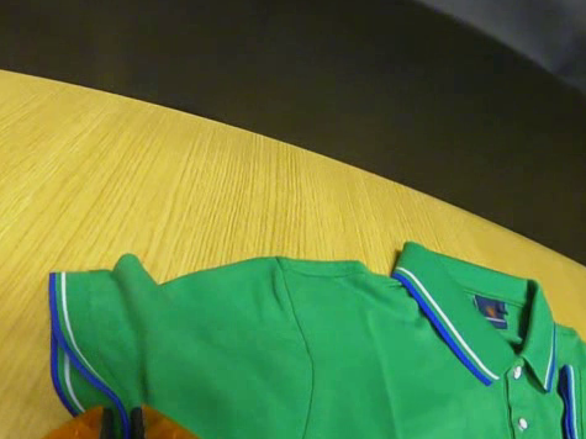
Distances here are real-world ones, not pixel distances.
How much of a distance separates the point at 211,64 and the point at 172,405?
0.843 feet

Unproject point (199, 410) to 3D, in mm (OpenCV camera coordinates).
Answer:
(-28, 79, 127)

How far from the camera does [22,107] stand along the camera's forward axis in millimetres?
226

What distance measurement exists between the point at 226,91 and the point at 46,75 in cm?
15.1

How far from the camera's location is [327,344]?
17.4 centimetres

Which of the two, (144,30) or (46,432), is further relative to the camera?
(144,30)

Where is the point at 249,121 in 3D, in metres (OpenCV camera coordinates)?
(-0.031, -0.089, 0.309)

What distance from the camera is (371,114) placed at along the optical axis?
0.310 meters

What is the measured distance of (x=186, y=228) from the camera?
0.659ft

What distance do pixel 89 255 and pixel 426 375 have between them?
0.182m

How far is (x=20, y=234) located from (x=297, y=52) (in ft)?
0.767

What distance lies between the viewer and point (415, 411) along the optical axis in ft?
0.539

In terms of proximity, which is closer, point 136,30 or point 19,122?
point 19,122

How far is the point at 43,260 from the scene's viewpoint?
0.475 feet

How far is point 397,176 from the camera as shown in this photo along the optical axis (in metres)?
0.356

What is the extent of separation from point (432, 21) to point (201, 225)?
0.245m

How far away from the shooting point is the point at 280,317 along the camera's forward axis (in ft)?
0.576

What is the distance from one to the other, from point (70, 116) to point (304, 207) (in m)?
0.180

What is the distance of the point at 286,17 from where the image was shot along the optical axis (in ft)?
0.830

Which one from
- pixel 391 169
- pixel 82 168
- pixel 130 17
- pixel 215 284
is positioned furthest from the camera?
pixel 391 169

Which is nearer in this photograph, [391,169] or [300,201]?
[300,201]

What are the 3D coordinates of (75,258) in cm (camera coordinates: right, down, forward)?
(-9.5, 2.0, 15.4)

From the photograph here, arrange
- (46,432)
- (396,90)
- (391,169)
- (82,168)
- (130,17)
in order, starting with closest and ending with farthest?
(46,432) → (82,168) → (130,17) → (396,90) → (391,169)
